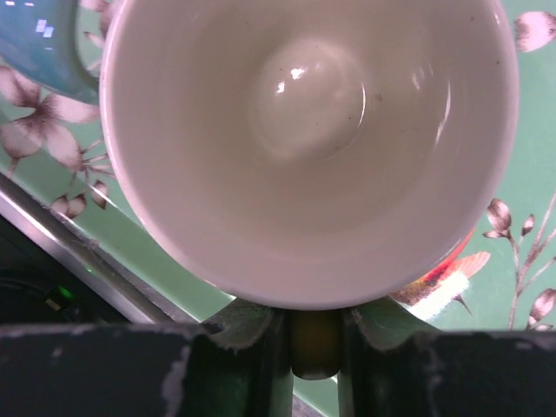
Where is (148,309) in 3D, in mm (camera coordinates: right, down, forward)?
(-67, 54, 206)

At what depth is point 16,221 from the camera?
19.2 cm

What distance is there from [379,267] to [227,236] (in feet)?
0.116

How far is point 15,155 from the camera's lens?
0.172m

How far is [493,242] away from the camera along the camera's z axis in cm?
18.8

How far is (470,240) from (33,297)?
0.215 meters

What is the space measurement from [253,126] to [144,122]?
35 mm

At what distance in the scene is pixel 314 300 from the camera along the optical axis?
0.082 metres

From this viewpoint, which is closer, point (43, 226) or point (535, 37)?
point (535, 37)

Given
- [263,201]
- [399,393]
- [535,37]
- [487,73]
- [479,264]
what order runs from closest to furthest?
[399,393]
[487,73]
[263,201]
[535,37]
[479,264]

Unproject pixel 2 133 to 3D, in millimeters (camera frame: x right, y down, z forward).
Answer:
(-117, -32, 173)

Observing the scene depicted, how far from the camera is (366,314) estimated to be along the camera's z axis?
0.080 metres

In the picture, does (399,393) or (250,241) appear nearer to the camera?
(399,393)

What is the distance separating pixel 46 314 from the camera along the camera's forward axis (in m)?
0.185

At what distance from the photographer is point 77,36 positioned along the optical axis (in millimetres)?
165

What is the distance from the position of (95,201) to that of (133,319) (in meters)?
0.067

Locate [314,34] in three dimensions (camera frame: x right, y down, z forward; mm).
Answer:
(11, -51, 108)

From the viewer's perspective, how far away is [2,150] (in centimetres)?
17.1

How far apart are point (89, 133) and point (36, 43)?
0.038m

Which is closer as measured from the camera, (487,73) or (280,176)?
(487,73)

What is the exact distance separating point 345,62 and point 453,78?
1.51 inches

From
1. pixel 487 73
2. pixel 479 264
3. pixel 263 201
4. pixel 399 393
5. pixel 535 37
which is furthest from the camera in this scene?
pixel 479 264

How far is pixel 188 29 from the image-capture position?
0.292ft
